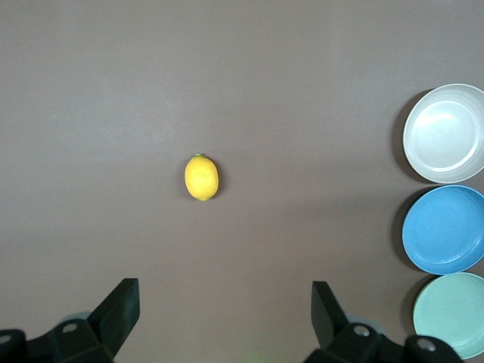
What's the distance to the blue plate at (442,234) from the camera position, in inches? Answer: 23.7 in
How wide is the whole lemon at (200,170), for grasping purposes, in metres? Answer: 0.062 m
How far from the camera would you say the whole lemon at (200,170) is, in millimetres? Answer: 528 mm
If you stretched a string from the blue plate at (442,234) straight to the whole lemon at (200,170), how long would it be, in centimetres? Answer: 51.2 cm
